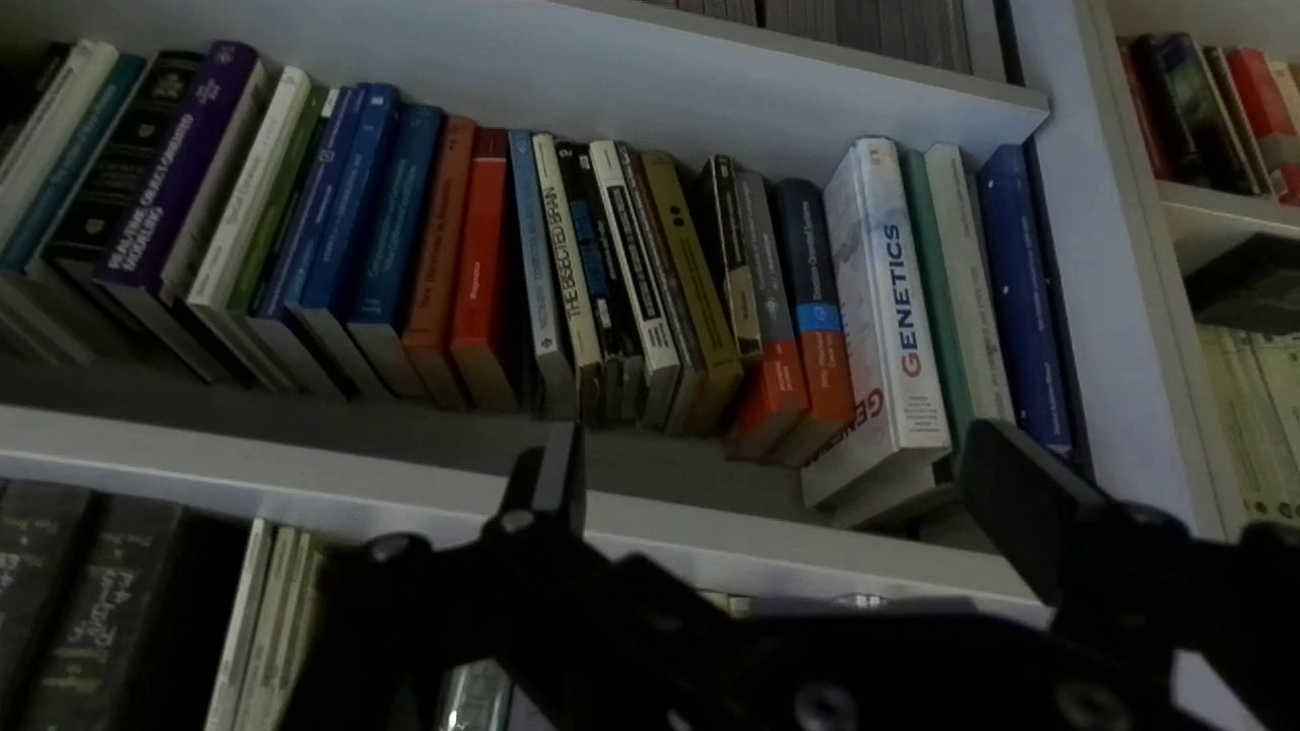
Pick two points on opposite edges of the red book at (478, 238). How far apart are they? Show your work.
True size ≈ 25.0 cm
Opposite edges: (475, 135), (485, 408)
Size in the image = √((485 - 475)² + (408 - 135)²) = 273 px
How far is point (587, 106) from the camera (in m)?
0.608
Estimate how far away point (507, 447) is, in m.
0.669
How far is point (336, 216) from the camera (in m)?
0.550
